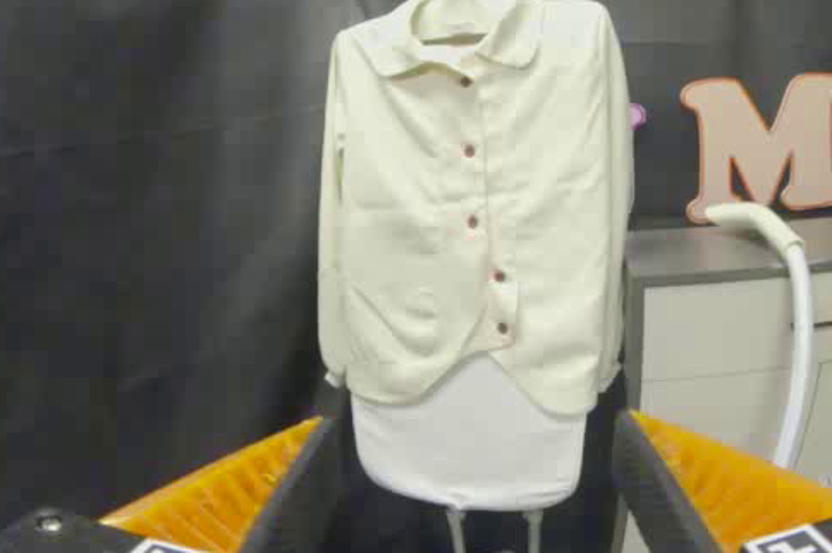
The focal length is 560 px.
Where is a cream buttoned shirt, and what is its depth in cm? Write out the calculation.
Location: (478, 157)
Endpoints: (322, 184), (630, 202)
Apparent size = sqrt((630 - 322)^2 + (202 - 184)^2) = 309 px
Actual size: about 43.9 cm
Distance = focal length * actual size / apparent size = 560 * 43.9 / 309 = 79.6 cm
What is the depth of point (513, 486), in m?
0.70
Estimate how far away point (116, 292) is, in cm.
67.0
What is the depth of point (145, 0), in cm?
73.2
